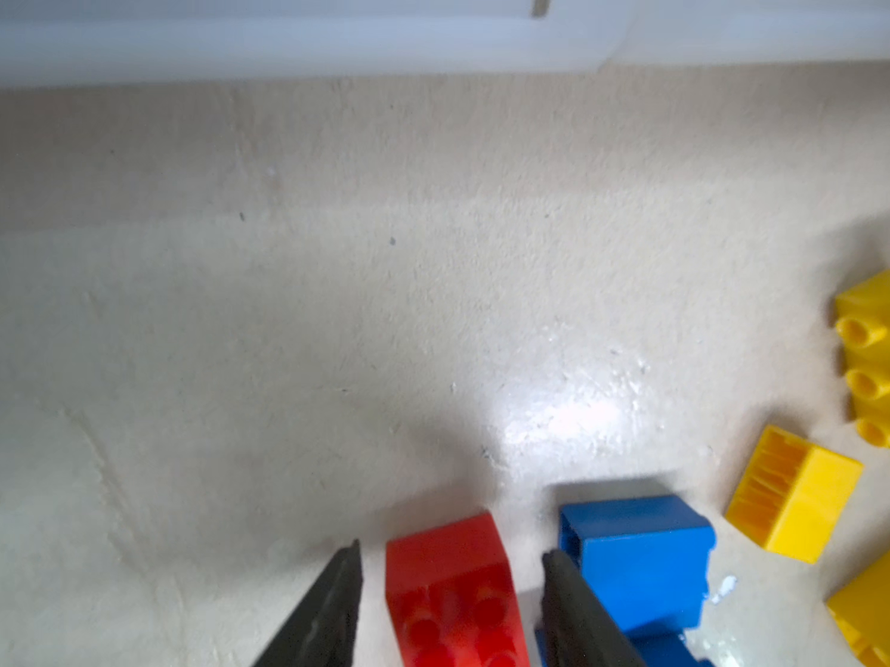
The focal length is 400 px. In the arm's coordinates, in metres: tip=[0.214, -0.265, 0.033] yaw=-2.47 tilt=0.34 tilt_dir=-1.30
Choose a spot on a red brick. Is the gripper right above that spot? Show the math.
Red brick: at (453, 624)
Where the gripper would land: (445, 557)
Error right in the image ≈ 0.002 m
Error up in the image ≈ -0.014 m
Image right, in the arm's axes = (cos(yaw), sin(yaw)) = (cos(-2.47), sin(-2.47)) = (-0.783, -0.622)
Image up, in the arm's axes = (-sin(yaw), cos(yaw)) = (0.622, -0.783)
Move = error right * image right + error up * image up = 0.002 * (-0.783, -0.622) + (-0.014) * (0.622, -0.783) = (-0.010, 0.010) m
Goal = tip + move = (0.214, -0.265) + (-0.010, 0.010) = (0.204, -0.255) m
Distance to move = sqrt((-0.010)^2 + 0.010^2) = 0.014 m
Lined up (within 0.02 m)? 0.014 < 0.02, so yes
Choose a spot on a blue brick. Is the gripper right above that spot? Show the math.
Blue brick: at (638, 558)
Where the gripper would land: (445, 557)
Error right in the image ≈ 0.055 m
Error up in the image ≈ -0.007 m
Image right, in the arm's axes = (cos(yaw), sin(yaw)) = (cos(-2.47), sin(-2.47)) = (-0.783, -0.622)
Image up, in the arm's axes = (-sin(yaw), cos(yaw)) = (0.622, -0.783)
Move = error right * image right + error up * image up = 0.055 * (-0.783, -0.622) + (-0.007) * (0.622, -0.783) = (-0.047, -0.029) m
Goal = tip + move = (0.214, -0.265) + (-0.047, -0.029) = (0.167, -0.294) m
Distance to move = sqrt((-0.047)^2 + (-0.029)^2) = 0.055 m
Lined up (within 0.02 m)? 0.055 >= 0.02, so no
